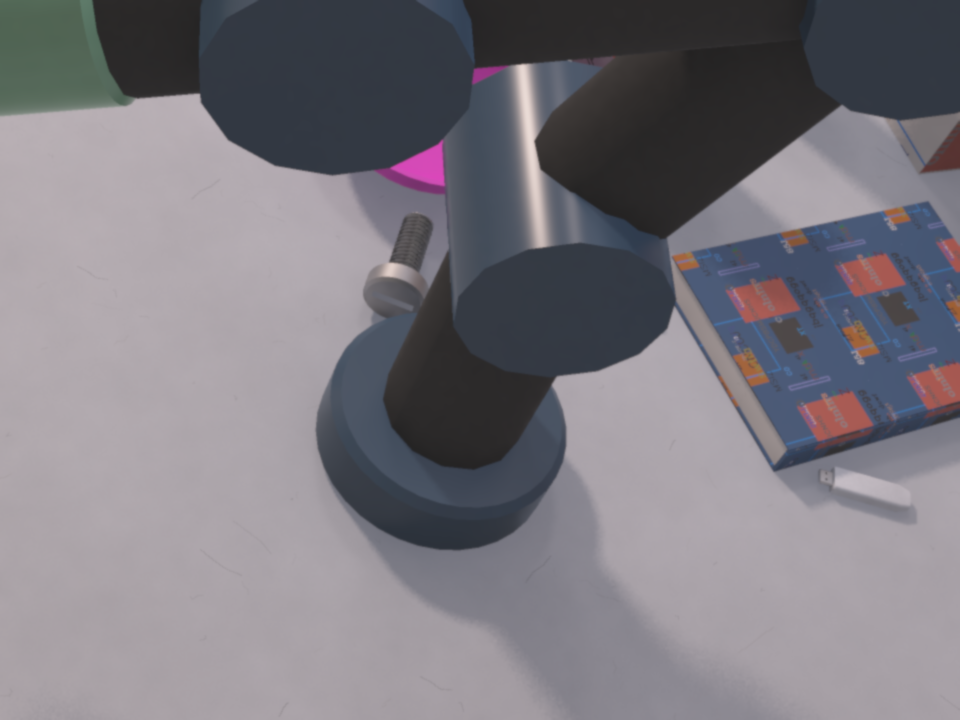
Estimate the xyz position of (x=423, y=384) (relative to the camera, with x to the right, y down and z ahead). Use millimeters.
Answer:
(-24, 10, 801)

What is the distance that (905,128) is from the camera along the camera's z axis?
1.099 m

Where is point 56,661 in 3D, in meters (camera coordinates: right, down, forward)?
(-0.170, 0.121, 0.759)

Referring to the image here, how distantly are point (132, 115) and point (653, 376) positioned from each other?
11.37 inches

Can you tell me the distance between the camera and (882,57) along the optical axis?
615 millimetres

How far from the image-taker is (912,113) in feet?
2.095

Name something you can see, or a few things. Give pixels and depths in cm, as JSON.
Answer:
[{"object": "plug", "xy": [865, 489], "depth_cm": 93.5}]

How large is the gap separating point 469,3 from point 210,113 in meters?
0.087

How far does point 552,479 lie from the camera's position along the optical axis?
0.847 meters

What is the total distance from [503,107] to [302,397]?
0.665 ft

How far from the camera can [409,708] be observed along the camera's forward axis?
31.32 inches

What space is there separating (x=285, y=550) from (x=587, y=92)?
0.251m

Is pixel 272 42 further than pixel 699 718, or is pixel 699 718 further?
pixel 699 718

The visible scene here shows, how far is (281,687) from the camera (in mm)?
783

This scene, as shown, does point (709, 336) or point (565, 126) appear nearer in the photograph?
point (565, 126)

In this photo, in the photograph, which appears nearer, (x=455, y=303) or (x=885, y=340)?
(x=455, y=303)

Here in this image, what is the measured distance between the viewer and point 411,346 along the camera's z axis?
0.805 metres

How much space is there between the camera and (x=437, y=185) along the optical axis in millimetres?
927
